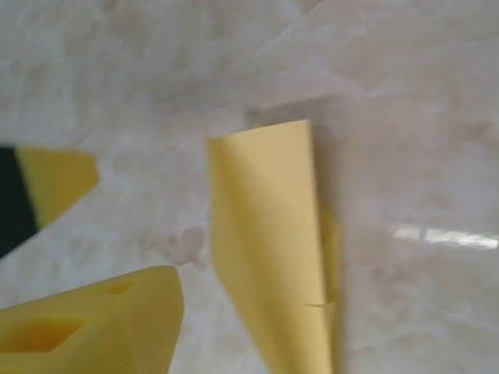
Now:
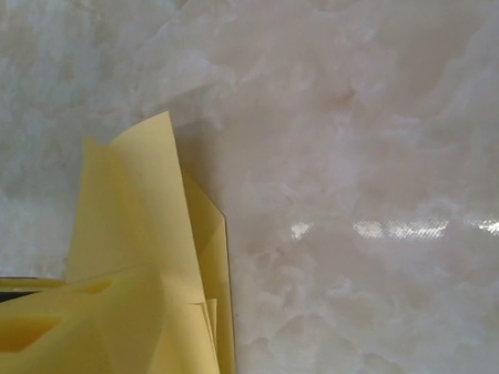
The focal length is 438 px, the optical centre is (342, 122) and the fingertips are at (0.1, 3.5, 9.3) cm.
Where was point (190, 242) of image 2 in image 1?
[313, 244]
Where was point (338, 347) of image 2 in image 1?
[450, 369]
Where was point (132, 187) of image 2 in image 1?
[256, 186]
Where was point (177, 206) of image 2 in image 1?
[304, 209]
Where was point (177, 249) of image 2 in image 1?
[298, 252]
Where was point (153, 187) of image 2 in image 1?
[279, 189]
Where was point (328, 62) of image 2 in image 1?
[464, 91]
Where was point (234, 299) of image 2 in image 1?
[343, 305]
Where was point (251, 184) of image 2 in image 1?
[370, 198]
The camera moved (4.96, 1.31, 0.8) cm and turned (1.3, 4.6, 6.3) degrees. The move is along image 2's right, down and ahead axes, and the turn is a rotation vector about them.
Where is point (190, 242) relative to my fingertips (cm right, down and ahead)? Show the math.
In image 1: (313, 244)
Lens distortion: small
Corrected for the turn = (313, 244) rotated by (-1.3, -4.6, -6.3) degrees = (292, 260)
Shift in x = 292 - 190 = 102 px
Pixels from centre = 292 - 342 = -50 px
Depth = (focal length * move right - pixels from centre * move ahead) / shift = (438 * 4.96 - (-50) * 0.8) / 102 = (2172.48 - (-40)) / 102 = 2212.48 / 102 = 21.7 cm
Right of the camera = (x - centre x) * depth / focal length = (190 - 342) * 21.7 / 438 = -7.5 cm
Down from the camera = (y - centre y) * depth / focal length = (242 - 122) * 21.7 / 438 = 5.9 cm
From the fingertips = (right, down, depth) - fingertips = (-7.5, 5.9, 21.7) - (0.1, 3.5, 9.3) = (-7.6, 2.4, 12.4) cm
Would the fingertips close on that exact spot? no
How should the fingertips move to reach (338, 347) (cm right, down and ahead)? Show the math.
In image 1: (450, 369)
Lens distortion: small
Corrected for the turn = (450, 369) rotated by (-1.3, -4.6, -6.3) degrees = (441, 366)
Shift in x = 441 - 338 = 103 px
Pixels from centre = 441 - 342 = 99 px
Depth = (focal length * move right - pixels from centre * move ahead) / shift = (438 * 4.96 - 99 * 0.8) / 103 = (2172.48 - 79.2) / 103 = 2093.28 / 103 = 20.3 cm
Right of the camera ≈ -0.2 cm
Down from the camera ≈ 10.6 cm
From the fingertips = (right, down, depth) - fingertips = (-0.2, 10.6, 20.3) - (0.1, 3.5, 9.3) = (-0.3, 7.1, 11.0) cm
Would the fingertips close on that exact spot? no
